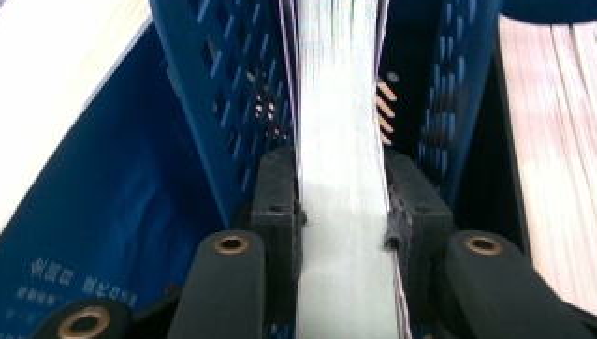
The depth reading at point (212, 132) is fourteen centimetres.
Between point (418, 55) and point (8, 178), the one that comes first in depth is point (8, 178).
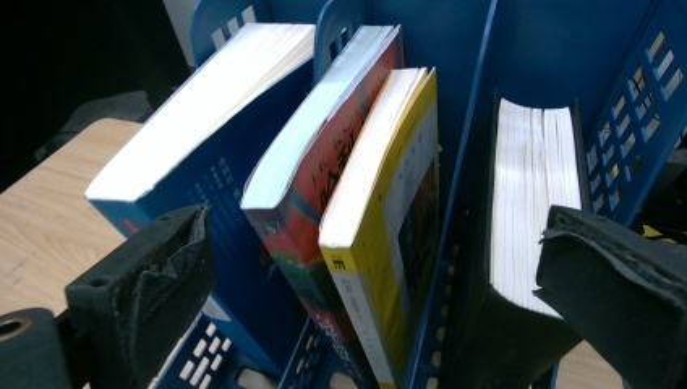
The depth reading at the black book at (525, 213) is sixteen centimetres.
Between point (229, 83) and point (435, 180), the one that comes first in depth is point (229, 83).
